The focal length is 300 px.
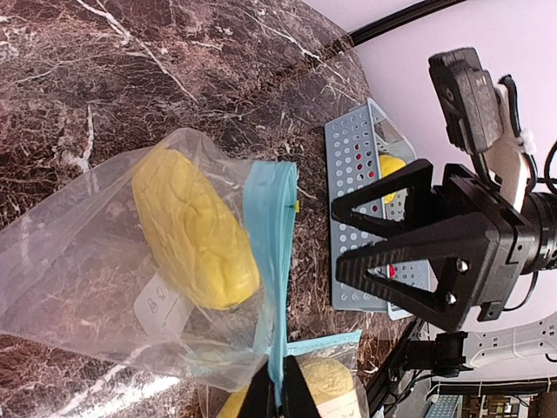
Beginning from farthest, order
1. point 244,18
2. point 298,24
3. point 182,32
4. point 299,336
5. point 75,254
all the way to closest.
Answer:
point 298,24 → point 244,18 → point 299,336 → point 182,32 → point 75,254

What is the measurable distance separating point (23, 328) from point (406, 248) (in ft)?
0.739

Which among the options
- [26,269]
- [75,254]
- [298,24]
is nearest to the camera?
[26,269]

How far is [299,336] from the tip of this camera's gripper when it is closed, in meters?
0.240

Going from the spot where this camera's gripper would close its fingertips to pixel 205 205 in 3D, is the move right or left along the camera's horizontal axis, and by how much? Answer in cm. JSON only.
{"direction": "left", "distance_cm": 4.0}

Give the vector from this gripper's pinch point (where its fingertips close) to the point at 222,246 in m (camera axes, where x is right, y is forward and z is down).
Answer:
(-0.031, 0.079, -0.033)

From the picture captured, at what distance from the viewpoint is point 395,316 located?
0.313 m

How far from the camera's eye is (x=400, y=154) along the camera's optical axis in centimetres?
51.6

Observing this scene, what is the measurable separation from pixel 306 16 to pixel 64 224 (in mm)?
545

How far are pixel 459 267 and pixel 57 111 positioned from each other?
270 millimetres

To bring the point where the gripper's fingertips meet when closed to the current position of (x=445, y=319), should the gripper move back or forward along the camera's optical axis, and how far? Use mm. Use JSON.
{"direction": "forward", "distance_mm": 42}

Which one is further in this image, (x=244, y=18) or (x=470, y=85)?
(x=244, y=18)

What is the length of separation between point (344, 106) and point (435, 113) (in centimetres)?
29.6

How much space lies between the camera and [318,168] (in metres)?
0.403

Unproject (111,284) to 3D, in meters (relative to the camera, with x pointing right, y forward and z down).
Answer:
(-0.110, 0.182, 0.051)

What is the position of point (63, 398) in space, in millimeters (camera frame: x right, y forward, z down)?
(-137, 136, 124)

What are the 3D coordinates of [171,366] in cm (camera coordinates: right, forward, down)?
(-7.6, 19.9, 11.9)

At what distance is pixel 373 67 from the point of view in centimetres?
71.3

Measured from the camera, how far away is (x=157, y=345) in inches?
7.57

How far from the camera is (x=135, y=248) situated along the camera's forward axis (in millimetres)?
197

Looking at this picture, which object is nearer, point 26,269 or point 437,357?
point 26,269

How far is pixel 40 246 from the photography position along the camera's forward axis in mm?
151

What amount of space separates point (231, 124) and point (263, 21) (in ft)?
0.675

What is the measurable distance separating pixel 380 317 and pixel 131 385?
16.61 inches

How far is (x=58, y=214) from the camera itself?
16.4cm

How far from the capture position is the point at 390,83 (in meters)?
0.690

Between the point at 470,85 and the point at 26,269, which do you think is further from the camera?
the point at 26,269
